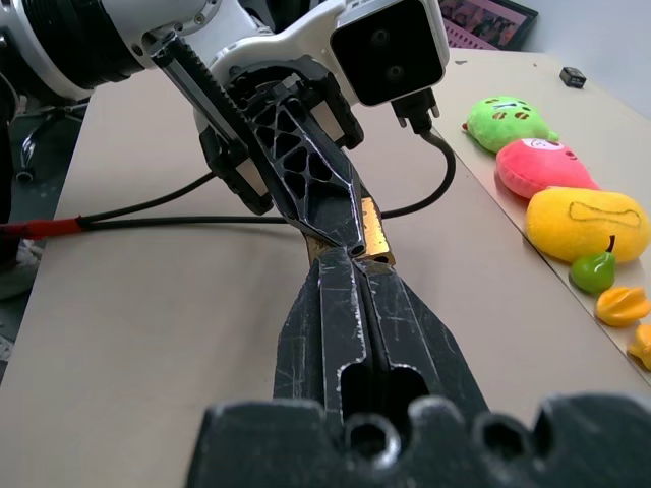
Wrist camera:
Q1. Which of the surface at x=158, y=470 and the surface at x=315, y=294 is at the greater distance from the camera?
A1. My answer is the surface at x=158, y=470.

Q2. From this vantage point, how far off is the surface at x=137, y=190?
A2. Depth: 32.7 centimeters.

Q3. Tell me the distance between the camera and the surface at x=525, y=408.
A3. The depth is 24.4 centimeters.

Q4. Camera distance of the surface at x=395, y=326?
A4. Close to 6.7 centimeters.

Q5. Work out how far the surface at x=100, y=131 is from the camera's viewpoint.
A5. Somewhere near 38.0 centimeters.

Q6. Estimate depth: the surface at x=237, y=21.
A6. The camera is 20.6 centimeters from the surface at x=237, y=21.

